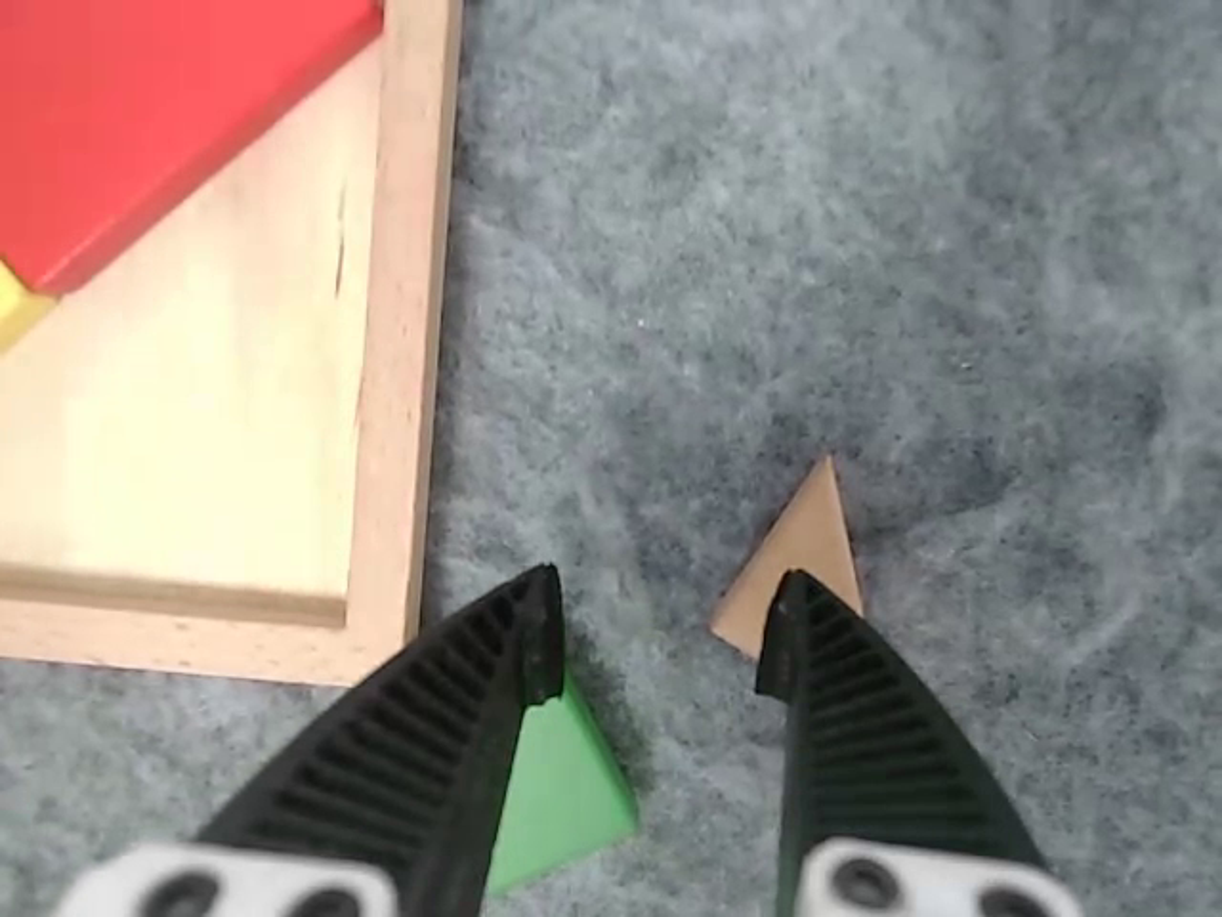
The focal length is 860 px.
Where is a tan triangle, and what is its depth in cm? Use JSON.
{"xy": [808, 539], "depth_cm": 13.9}
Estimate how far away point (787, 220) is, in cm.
14.2
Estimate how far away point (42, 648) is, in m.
0.140
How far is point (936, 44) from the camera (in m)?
0.139
